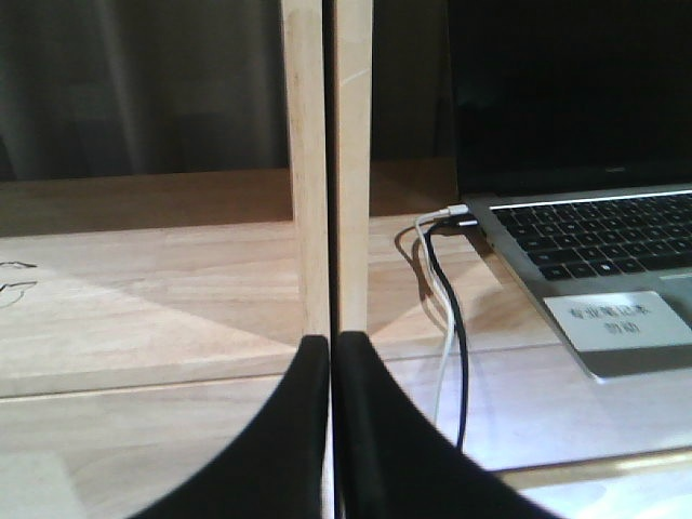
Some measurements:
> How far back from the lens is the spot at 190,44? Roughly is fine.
61 cm
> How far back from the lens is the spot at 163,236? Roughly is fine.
47 cm
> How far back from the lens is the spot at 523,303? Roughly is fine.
38 cm
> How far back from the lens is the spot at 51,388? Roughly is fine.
33 cm
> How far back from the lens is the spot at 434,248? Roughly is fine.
45 cm
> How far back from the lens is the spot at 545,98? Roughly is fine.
50 cm
